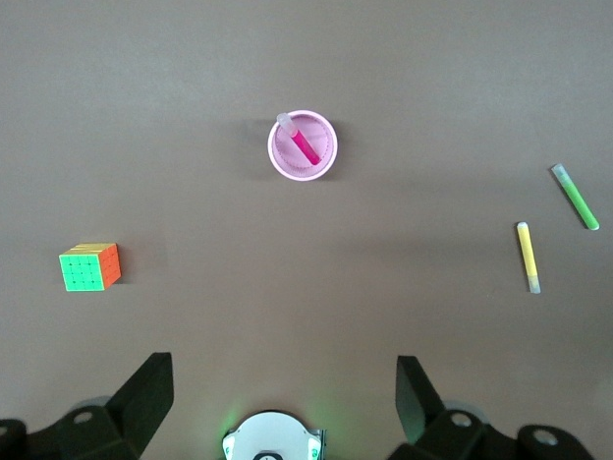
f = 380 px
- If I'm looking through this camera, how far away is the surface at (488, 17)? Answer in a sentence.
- I'd say 541 mm.
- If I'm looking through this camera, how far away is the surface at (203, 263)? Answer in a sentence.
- I'd say 633 mm.
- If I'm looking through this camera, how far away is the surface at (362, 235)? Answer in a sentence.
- I'd say 624 mm.
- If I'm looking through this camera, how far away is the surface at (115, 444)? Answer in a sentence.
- I'd say 86 mm.
